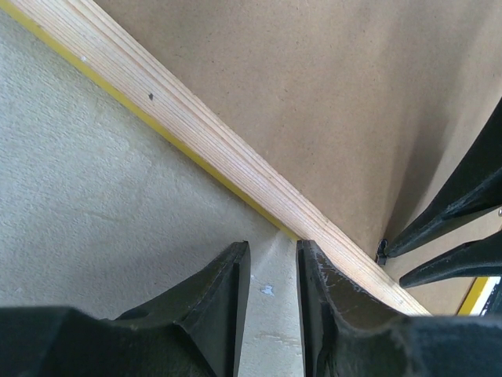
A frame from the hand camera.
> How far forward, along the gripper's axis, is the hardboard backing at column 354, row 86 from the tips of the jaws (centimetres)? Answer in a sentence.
The approach-axis offset between the TCP and the hardboard backing at column 354, row 86 is 6 cm.
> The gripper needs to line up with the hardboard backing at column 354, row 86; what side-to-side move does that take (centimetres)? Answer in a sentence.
Measured sideways from the fingers, the position of the hardboard backing at column 354, row 86 is 4 cm right.
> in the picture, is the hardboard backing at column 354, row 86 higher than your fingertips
Yes.
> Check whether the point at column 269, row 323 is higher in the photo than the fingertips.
No.
